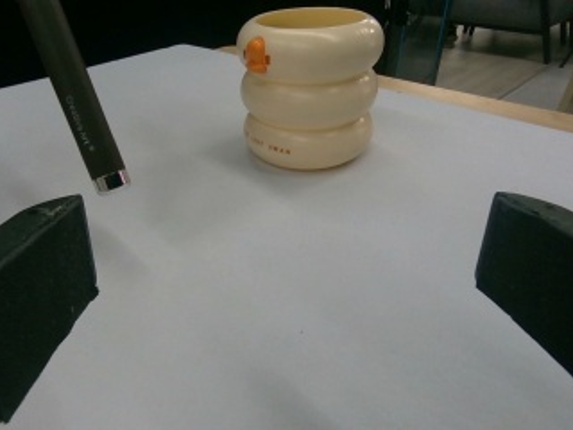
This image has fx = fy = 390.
(1) What's the additional depth of the cup near (310, 85) compared with the handle near (70, 95)?
Solution: 0.074 m
(2) What's the additional depth of point (273, 224) compared with point (409, 378)?
Solution: 0.083 m
(3) What's the additional depth of point (434, 106) compared with point (190, 346)?
Solution: 0.224 m
(4) What's the additional depth of point (466, 33) compared with point (505, 353)?
Solution: 3.359 m
(5) camera to point (380, 120) distance pls
Solution: 0.371 m
